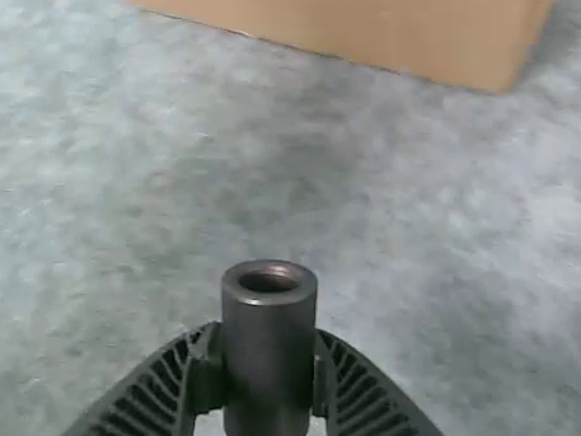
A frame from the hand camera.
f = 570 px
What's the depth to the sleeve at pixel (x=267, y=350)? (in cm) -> 11.0 cm
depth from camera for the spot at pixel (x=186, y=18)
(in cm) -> 28.8 cm
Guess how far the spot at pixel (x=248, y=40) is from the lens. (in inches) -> 11.0 in
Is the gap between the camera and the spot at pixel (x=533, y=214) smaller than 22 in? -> Yes
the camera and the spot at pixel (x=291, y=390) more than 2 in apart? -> Yes
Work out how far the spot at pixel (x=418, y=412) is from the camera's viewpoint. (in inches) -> 3.8 in
